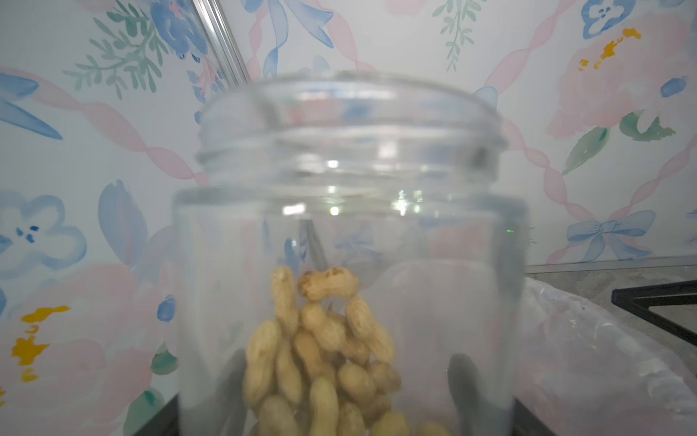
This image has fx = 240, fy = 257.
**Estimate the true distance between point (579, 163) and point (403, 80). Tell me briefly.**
The distance separating point (579, 163) and point (403, 80) is roughly 0.374 metres.

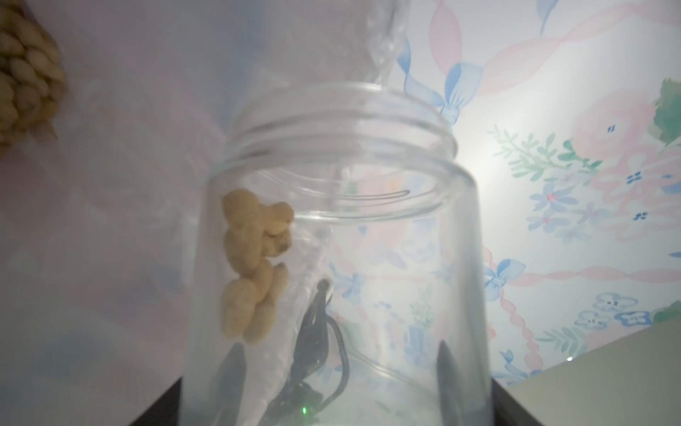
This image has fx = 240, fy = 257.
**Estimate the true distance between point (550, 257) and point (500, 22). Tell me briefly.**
The distance separating point (550, 257) and point (500, 22) is roughly 0.424 metres.

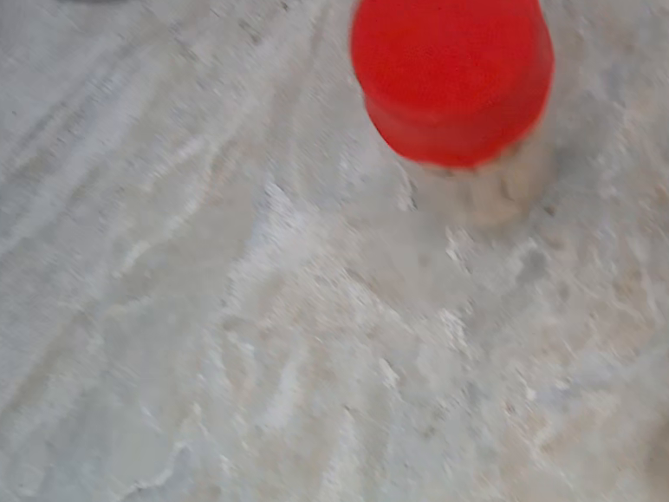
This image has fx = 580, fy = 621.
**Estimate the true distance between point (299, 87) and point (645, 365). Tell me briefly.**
The distance separating point (299, 87) and point (645, 365) is roughly 0.247 metres.

